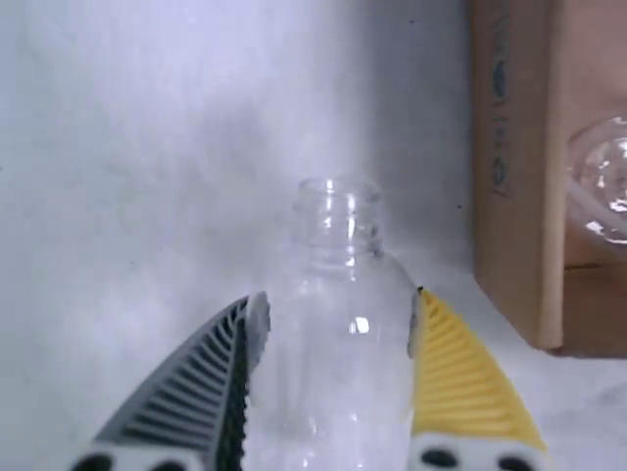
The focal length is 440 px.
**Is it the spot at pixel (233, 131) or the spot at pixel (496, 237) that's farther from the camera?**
the spot at pixel (233, 131)

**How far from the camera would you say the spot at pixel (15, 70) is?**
14.9 cm

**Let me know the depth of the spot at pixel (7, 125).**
15.3 cm

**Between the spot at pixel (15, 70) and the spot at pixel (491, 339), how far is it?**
18.8 cm

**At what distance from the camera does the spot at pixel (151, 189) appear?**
15.5 cm

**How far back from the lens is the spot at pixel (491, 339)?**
15.6 cm

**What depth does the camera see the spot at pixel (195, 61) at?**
14.6 cm

